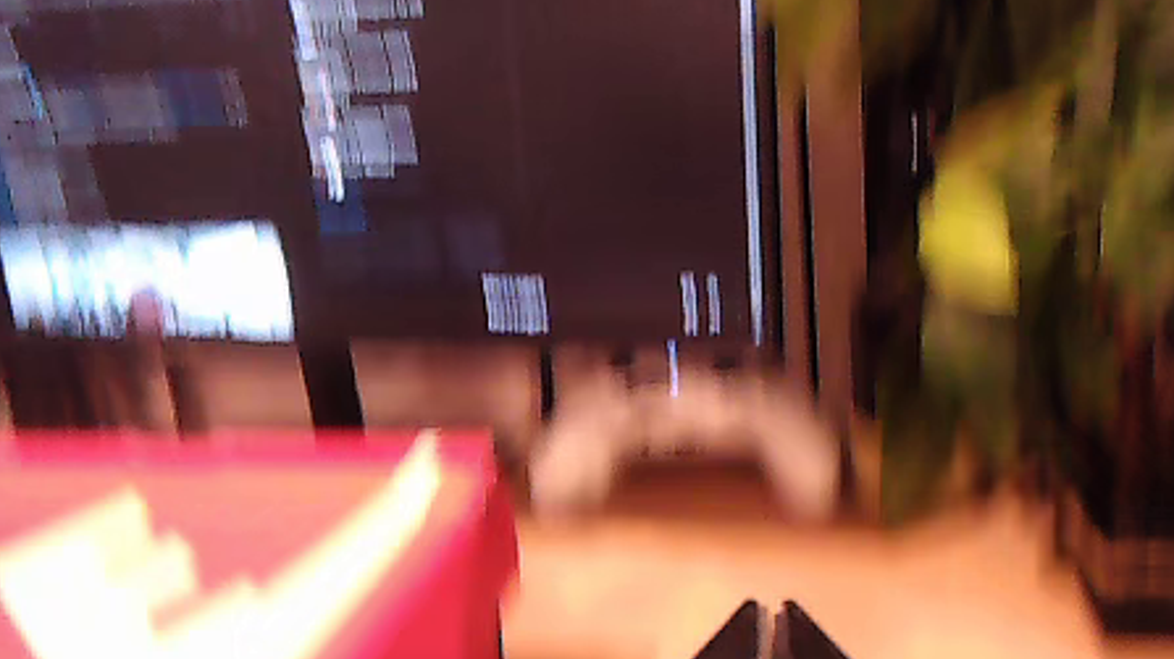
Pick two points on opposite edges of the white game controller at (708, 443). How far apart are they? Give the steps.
Actual span: about 15.0 cm
Edge pixels: (540, 440), (836, 446)
Apparent span = sqrt((836 - 540)^2 + (446 - 440)^2) = 296 px
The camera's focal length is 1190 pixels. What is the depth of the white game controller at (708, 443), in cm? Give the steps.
Depth = focal length * actual span / apparent span = 1190 * 15.0 / 296 = 60.3 cm
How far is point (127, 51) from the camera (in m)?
0.503
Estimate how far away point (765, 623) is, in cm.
12.2
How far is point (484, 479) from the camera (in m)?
0.389
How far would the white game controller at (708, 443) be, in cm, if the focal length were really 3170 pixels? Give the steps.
Depth = focal length * actual span / apparent span = 3170 * 15.0 / 296 = 160.6 cm
